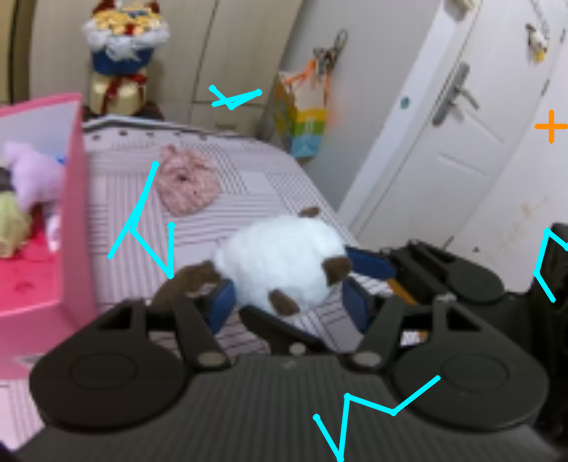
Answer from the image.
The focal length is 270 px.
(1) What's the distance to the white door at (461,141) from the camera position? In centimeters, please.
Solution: 77.4 cm
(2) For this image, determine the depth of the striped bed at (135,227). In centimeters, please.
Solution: 26.8 cm
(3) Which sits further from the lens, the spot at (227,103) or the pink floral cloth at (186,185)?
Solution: the spot at (227,103)
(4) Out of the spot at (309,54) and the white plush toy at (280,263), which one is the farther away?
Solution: the spot at (309,54)
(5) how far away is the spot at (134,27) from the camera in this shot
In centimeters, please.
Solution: 47.3 cm
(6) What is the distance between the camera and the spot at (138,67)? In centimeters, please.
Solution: 58.6 cm
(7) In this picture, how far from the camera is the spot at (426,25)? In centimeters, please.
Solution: 45.4 cm
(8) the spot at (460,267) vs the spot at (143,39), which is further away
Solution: the spot at (143,39)
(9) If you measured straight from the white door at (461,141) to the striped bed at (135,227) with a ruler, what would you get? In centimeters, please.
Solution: 99.0 cm
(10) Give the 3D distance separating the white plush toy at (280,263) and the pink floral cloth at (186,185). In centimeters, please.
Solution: 20.9 cm
